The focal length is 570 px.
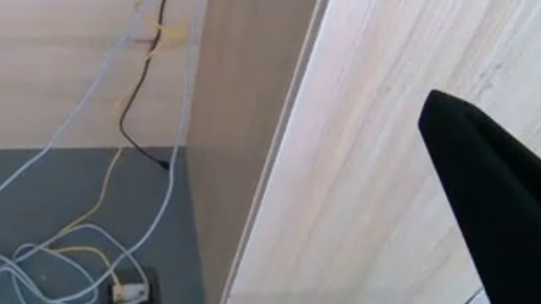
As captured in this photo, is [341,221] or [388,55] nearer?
[388,55]

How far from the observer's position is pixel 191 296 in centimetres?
114.6

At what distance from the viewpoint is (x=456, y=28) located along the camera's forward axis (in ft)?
1.976

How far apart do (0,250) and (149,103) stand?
43.1 centimetres

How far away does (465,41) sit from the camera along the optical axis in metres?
0.617

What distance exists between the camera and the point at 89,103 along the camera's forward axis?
122.8 centimetres

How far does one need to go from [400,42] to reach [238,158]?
32.7 cm

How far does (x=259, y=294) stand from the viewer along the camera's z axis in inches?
37.92

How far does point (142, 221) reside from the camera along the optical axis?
1222 mm

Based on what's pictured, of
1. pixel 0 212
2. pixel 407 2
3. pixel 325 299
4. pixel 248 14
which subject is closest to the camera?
pixel 407 2

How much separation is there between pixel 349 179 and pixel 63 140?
0.781 metres

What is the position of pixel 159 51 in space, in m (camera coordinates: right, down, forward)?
(-0.219, -0.198, 1.152)

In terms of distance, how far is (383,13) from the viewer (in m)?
0.569

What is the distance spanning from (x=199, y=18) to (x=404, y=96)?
0.558 meters

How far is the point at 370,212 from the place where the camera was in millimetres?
825

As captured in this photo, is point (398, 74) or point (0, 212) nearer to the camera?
point (398, 74)

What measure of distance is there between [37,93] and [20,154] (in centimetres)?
17.3

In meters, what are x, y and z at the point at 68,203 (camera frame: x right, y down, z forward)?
(-0.426, 0.112, 1.211)

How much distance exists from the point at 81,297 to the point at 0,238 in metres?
0.214

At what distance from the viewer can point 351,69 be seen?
24.30 inches

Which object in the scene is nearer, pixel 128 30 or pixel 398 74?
pixel 398 74

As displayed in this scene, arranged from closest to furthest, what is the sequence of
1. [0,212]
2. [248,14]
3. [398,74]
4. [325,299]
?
[398,74] → [248,14] → [325,299] → [0,212]

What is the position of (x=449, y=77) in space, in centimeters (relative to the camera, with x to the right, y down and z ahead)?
(18.1, -7.7, 65.1)
